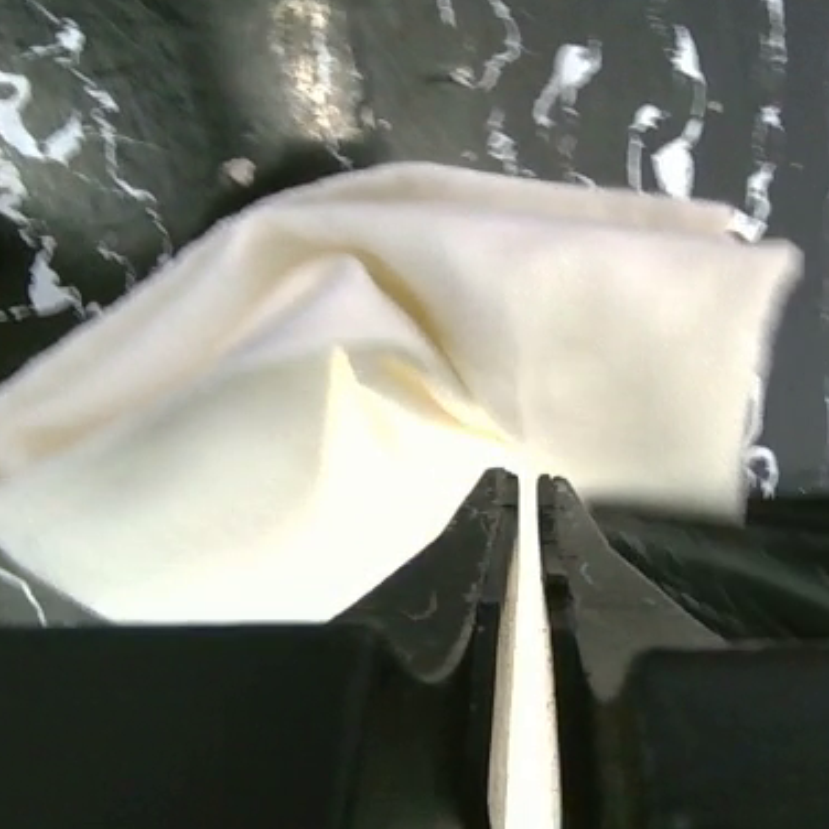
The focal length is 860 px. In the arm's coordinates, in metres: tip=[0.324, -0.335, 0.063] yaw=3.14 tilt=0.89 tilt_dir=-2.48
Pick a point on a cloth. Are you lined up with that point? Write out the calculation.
Cloth: at (243, 444)
Going straight down, the gripper lands at: (436, 443)
Error right in the picture ~ -0.035 m
Error up in the picture ~ 0.008 m
Picture right, in the arm's axes = (cos(yaw), sin(yaw)) = (cos(3.14), sin(3.14)) = (-1.000, 0.002)
Picture up, in the arm's axes = (-sin(yaw), cos(yaw)) = (-0.002, -1.000)
Move = error right * picture right + error up * picture up = -0.035 * (-1.000, 0.002) + 0.008 * (-0.002, -1.000) = (0.035, -0.008) m
Target = tip + move = (0.324, -0.335) + (0.035, -0.008) = (0.359, -0.343) m
Distance to move = sqrt(0.035**2 + (-0.008)**2) = 0.036 m
Lined up (within 0.02 m)? 0.036 >= 0.02, so no
